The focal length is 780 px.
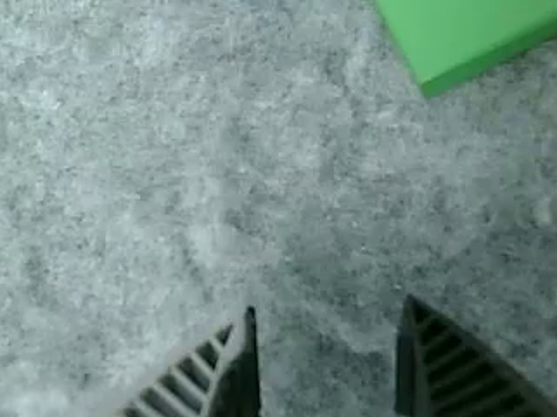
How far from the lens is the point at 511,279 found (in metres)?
0.136

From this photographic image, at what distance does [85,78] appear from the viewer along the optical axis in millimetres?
170

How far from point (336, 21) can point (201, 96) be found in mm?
32

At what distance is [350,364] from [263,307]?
0.020 m

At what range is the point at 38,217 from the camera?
167 mm

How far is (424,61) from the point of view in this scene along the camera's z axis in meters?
0.143

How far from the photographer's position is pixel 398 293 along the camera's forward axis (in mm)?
144

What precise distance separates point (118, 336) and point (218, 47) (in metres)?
0.062

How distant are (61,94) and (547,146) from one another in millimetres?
101

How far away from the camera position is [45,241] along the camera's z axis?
0.543 ft

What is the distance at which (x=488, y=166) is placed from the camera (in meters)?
0.140

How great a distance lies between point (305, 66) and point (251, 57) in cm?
1.2

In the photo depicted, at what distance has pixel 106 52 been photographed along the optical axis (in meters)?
0.170

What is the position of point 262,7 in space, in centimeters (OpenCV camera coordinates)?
(-0.3, -4.2, 16.4)

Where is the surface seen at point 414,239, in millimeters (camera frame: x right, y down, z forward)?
(25, 6, 143)

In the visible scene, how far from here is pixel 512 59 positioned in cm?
14.6

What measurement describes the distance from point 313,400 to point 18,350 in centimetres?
6.2

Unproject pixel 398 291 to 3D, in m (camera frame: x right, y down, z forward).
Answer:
(0.022, 0.015, 0.144)
